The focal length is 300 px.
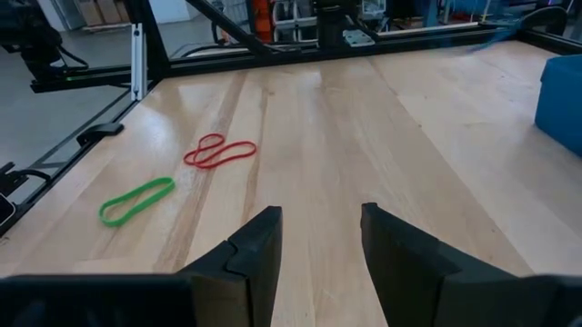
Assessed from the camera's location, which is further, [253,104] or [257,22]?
[257,22]

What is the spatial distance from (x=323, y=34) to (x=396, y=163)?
390mm

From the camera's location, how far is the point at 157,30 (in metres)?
0.566

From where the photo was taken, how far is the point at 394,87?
449 mm

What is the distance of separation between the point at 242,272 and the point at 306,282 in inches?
6.06

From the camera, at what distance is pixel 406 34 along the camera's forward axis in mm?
628

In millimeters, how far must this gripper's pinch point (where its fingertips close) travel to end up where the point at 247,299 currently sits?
54

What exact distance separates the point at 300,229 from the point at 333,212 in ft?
0.108

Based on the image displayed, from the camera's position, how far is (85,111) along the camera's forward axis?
8.648 ft

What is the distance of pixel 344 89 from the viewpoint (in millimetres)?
462

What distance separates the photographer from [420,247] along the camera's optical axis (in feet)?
0.228

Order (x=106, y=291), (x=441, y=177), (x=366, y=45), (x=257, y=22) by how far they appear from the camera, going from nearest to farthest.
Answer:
(x=106, y=291) → (x=441, y=177) → (x=366, y=45) → (x=257, y=22)

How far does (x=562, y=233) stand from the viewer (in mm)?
212

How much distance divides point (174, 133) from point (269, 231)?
0.358m

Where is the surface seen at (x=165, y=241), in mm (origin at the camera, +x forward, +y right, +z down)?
(244, -105, 63)

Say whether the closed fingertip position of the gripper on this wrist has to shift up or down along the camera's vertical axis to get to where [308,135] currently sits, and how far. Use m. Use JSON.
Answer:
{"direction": "up", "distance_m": 0.054}

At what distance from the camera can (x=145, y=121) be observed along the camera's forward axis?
443 millimetres

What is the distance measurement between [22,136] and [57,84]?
2388 millimetres

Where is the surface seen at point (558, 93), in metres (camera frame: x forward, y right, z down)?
(0.285, 0.260, -0.070)

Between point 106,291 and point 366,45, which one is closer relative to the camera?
point 106,291

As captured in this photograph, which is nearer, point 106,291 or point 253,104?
point 106,291

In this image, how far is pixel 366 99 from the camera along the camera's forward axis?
16.77 inches

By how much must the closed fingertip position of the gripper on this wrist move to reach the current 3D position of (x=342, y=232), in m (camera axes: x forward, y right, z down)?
(0.124, 0.029, 0.035)

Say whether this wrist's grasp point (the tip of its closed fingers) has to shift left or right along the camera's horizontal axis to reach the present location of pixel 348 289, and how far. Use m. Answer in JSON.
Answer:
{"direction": "right", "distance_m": 0.027}

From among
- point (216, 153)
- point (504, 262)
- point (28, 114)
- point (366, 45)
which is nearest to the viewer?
point (504, 262)

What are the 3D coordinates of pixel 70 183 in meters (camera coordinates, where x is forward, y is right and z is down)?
(0.328, -0.249, 0.020)

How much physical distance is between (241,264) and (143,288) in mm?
30
